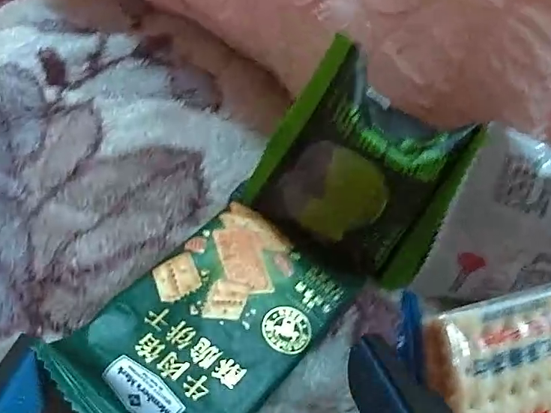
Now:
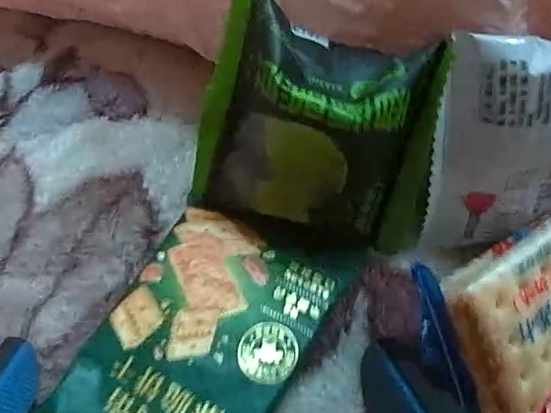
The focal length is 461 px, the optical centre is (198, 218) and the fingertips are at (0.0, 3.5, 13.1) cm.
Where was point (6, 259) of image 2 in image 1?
[59, 187]
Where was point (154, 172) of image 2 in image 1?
[212, 159]
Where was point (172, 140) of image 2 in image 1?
[235, 139]
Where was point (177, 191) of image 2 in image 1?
[227, 179]
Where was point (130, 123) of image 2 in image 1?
[202, 113]
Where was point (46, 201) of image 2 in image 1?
[110, 151]
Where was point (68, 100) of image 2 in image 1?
[153, 76]
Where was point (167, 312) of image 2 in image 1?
[206, 279]
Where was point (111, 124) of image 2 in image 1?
[185, 108]
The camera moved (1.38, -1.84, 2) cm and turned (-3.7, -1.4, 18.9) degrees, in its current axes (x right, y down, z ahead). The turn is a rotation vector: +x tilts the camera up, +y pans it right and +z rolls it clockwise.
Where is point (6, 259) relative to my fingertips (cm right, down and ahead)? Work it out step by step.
In image 1: (59, 187)
Lens distortion: too large to triangulate
Estimated depth ~ 13.8 cm
Right of the camera ~ -6.1 cm
Down from the camera ~ 1.3 cm
Offset = (right, down, depth) - fingertips = (-6.1, 1.3, 13.8) - (0.0, 3.5, 13.1) = (-6.1, -2.2, 0.7) cm
Would closing now pinch that exact spot? no
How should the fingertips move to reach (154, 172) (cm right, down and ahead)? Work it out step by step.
In image 1: (212, 159)
Lens distortion: small
Without the rotation = (212, 159) rotated by (3.7, 1.4, -18.9) degrees = (198, 126)
Shift in y = 126 - 172 = -46 px
Pixels from centre = 126 - 218 = -92 px
Depth = (focal length * move down - pixels from centre * move ahead) / shift = (461 * (-1.84) - (-92) * 2) / (-46) = (-848.24 - (-184)) / (-46) = -664.24 / (-46) = 14.4 cm
Right of the camera = (x - centre x) * depth / focal length = (154 - 198) * 14.4 / 461 = -1.4 cm
Down from the camera = (y - centre y) * depth / focal length = (172 - 218) * 14.4 / 461 = -1.4 cm
Offset = (right, down, depth) - fingertips = (-1.4, -1.4, 14.4) - (0.0, 3.5, 13.1) = (-1.4, -4.9, 1.3) cm
Would closing now pinch that exact spot? no
